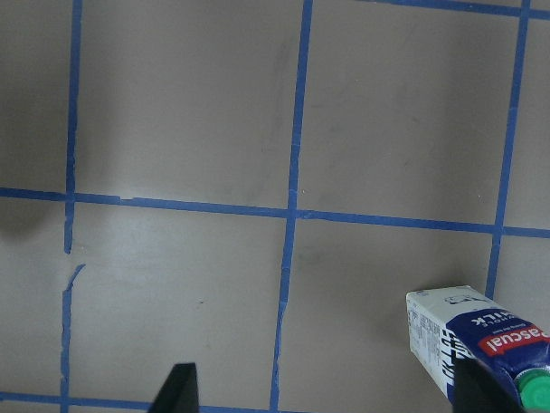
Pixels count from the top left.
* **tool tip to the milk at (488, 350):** 217 mm
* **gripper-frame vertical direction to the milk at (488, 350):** down
